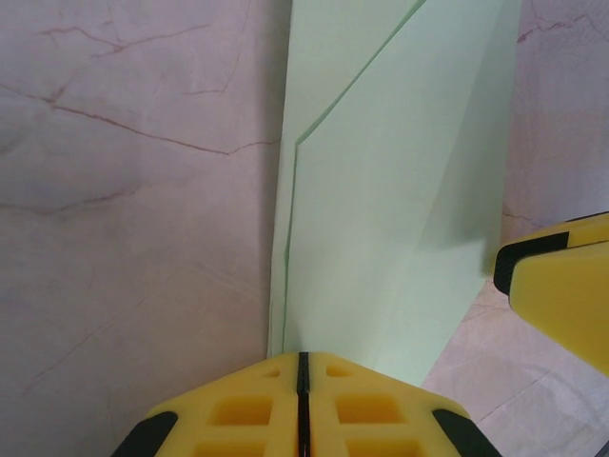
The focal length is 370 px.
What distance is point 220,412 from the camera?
69 millimetres

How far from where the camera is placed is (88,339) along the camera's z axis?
67 millimetres

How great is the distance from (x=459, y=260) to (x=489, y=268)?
0.063 ft

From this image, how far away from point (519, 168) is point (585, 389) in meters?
0.158

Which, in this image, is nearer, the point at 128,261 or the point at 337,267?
the point at 128,261

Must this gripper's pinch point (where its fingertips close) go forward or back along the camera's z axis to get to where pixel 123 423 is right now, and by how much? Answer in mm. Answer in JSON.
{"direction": "back", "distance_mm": 20}

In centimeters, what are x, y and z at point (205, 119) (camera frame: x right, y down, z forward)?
(-1.8, -2.1, 7.2)

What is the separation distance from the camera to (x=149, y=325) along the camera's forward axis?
7.3cm

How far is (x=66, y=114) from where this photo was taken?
60 millimetres

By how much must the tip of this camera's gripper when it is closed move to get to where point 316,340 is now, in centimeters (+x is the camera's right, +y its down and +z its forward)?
(0.4, -0.7, 0.3)

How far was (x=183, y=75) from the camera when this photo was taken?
0.226ft

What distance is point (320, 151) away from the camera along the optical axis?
0.087 meters

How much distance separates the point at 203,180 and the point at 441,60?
0.076m

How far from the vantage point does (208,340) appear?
0.080 meters

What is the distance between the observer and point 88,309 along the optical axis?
2.62 inches

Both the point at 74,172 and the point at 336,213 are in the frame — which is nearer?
the point at 74,172

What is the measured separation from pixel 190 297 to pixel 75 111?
0.040 m

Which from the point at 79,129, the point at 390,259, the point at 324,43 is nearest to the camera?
the point at 79,129

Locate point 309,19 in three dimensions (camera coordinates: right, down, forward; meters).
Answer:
(0.002, -0.045, 0.080)

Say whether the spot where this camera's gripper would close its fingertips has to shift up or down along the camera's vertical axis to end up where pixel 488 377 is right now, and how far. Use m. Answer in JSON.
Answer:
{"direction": "down", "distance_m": 0.024}

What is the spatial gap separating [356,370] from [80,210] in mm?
61

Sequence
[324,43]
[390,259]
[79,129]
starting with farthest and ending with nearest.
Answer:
1. [390,259]
2. [324,43]
3. [79,129]

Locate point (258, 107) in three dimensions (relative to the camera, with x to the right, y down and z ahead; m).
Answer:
(-0.008, -0.026, 0.078)

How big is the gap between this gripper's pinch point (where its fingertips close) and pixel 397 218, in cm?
4.8

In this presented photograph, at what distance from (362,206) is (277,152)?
0.028 metres

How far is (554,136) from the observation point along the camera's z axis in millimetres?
145
